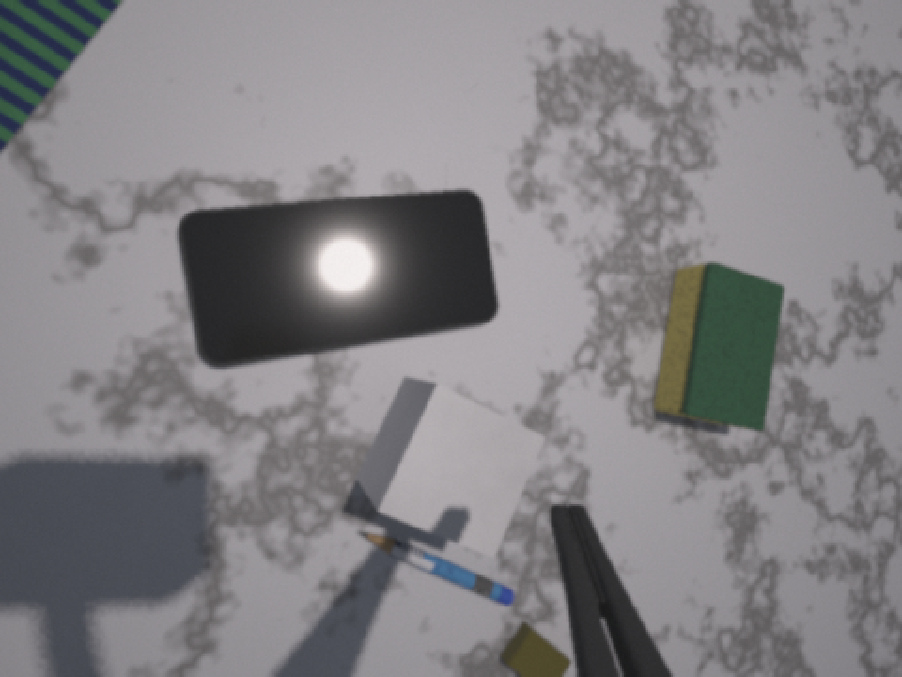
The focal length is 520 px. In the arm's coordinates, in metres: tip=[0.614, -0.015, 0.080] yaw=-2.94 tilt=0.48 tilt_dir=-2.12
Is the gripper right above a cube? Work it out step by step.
Cube: at (448, 465)
Spot straight below the gripper: (474, 459)
Offset right in the picture ~ -0.012 m
Offset up in the picture ~ -0.002 m
Picture right, in the arm's axes = (cos(yaw), sin(yaw)) = (cos(-2.94), sin(-2.94)) = (-0.980, -0.200)
Picture up, in the arm's axes = (-sin(yaw), cos(yaw)) = (0.200, -0.980)
Move = offset right * picture right + offset up * picture up = -0.012 * (-0.980, -0.200) + (-0.002) * (0.200, -0.980) = (0.011, 0.004) m
New position = tip + move = (0.614, -0.015) + (0.011, 0.004) = (0.625, -0.011) m
Distance to move = sqrt(0.011**2 + 0.004**2) = 0.012 m
Lined up (within 0.02 m)? 0.012 < 0.02, so yes
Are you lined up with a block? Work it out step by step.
Block: at (534, 655)
Spot straight below the gripper: (474, 459)
Offset right in the picture ~ 0.054 m
Offset up in the picture ~ -0.124 m
Picture right, in the arm's axes = (cos(yaw), sin(yaw)) = (cos(-2.94), sin(-2.94)) = (-0.980, -0.200)
Picture up, in the arm's axes = (-sin(yaw), cos(yaw)) = (0.200, -0.980)
Move = offset right * picture right + offset up * picture up = 0.054 * (-0.980, -0.200) + (-0.124) * (0.200, -0.980) = (-0.078, 0.111) m
New position = tip + move = (0.614, -0.015) + (-0.078, 0.111) = (0.536, 0.096) m
Distance to move = sqrt((-0.078)**2 + 0.111**2) = 0.136 m
Lined up (within 0.02 m)? 0.136 >= 0.02, so no
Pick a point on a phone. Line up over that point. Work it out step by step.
Phone: at (335, 273)
Spot straight below the gripper: (474, 459)
Offset right in the picture ~ -0.054 m
Offset up in the picture ~ 0.089 m
Picture right, in the arm's axes = (cos(yaw), sin(yaw)) = (cos(-2.94), sin(-2.94)) = (-0.980, -0.200)
Picture up, in the arm's axes = (-sin(yaw), cos(yaw)) = (0.200, -0.980)
Move = offset right * picture right + offset up * picture up = -0.054 * (-0.980, -0.200) + 0.089 * (0.200, -0.980) = (0.071, -0.076) m
New position = tip + move = (0.614, -0.015) + (0.071, -0.076) = (0.685, -0.091) m
Distance to move = sqrt(0.071**2 + (-0.076)**2) = 0.104 m
Lined up before moving (within 0.02 m)? 0.104 >= 0.02, so no
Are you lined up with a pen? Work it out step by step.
Pen: at (442, 568)
Spot straight below the gripper: (474, 459)
Offset right in the picture ~ 0.001 m
Offset up in the picture ~ -0.070 m
Picture right, in the arm's axes = (cos(yaw), sin(yaw)) = (cos(-2.94), sin(-2.94)) = (-0.980, -0.200)
Picture up, in the arm's axes = (-sin(yaw), cos(yaw)) = (0.200, -0.980)
Move = offset right * picture right + offset up * picture up = 0.001 * (-0.980, -0.200) + (-0.070) * (0.200, -0.980) = (-0.015, 0.068) m
New position = tip + move = (0.614, -0.015) + (-0.015, 0.068) = (0.599, 0.053) m
Distance to move = sqrt((-0.015)**2 + 0.068**2) = 0.070 m
Lined up (within 0.02 m)? 0.070 >= 0.02, so no
